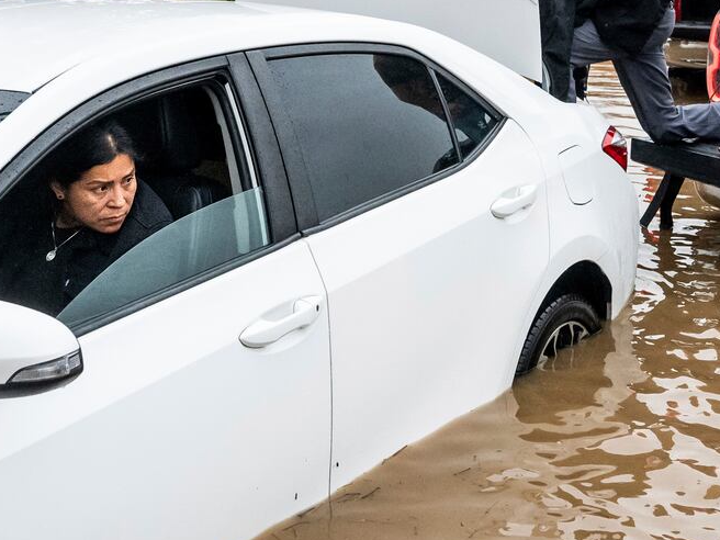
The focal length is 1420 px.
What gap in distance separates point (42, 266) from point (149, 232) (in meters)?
0.36

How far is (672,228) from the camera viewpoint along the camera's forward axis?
7837 millimetres

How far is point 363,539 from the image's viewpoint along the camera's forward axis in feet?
12.8

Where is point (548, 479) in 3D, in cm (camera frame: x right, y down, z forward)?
(58, 65, 449)

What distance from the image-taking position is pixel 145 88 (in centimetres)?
322

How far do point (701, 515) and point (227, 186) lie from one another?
1.90 m

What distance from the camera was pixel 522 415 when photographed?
15.4 ft

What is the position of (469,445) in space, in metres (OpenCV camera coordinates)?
(0.33, 0.53, 4.36)

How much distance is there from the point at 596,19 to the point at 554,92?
16.6 inches

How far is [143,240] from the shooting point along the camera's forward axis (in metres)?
3.19

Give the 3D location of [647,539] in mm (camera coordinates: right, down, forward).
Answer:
(826, 776, 4189)

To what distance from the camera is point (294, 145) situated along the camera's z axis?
357 cm

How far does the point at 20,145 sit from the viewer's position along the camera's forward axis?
2848mm

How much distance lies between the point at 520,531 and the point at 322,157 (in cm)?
129

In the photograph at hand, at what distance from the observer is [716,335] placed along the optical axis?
236 inches

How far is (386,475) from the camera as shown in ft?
13.0

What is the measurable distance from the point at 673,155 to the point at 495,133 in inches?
105

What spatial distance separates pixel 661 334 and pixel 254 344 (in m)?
3.15
